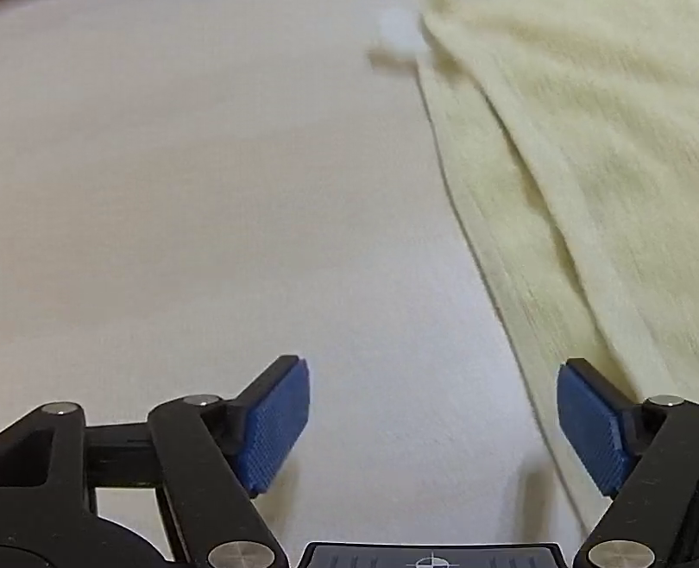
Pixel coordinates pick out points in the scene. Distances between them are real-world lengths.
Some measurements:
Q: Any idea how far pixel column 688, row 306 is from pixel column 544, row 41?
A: Roughly 15.9 cm
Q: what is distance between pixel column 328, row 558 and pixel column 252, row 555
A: Roughly 0.9 cm
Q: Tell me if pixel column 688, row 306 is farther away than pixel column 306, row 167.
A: No
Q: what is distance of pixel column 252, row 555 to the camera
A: Roughly 6.7 cm
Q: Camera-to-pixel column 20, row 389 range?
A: Roughly 21.1 cm
